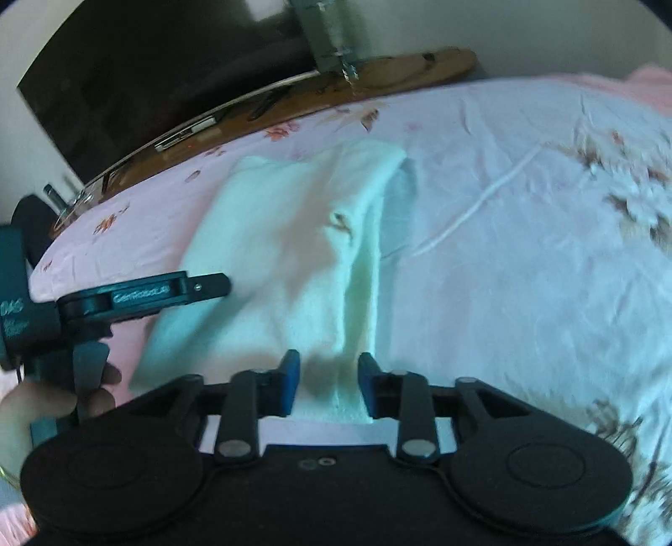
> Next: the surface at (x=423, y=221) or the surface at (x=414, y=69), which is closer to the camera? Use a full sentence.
When the surface at (x=423, y=221) and the surface at (x=414, y=69) are compared by distance to the camera, the closer is the surface at (x=423, y=221).
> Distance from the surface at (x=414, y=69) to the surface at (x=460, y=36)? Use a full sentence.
distance from the surface at (x=460, y=36) to the surface at (x=414, y=69) is roughly 330mm
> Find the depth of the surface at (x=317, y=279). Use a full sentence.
The camera is separated from the surface at (x=317, y=279) by 173mm.
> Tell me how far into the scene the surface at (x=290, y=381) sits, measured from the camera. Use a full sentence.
The distance between the lens and the surface at (x=290, y=381) is 103mm.
